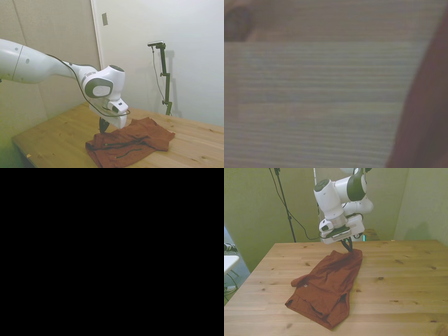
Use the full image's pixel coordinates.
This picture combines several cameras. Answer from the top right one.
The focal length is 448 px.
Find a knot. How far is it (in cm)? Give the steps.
Pixel: (232, 22)
Endpoints: (234, 7), (234, 41)
Size in pixels = 41 - 7 = 34 px
True size: about 2.0 cm
Depth = focal length * true size / size in pixels = 448 * 2.0 / 34 = 26.4 cm
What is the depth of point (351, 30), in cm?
24.4
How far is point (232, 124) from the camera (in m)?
0.273
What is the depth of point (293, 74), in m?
0.258
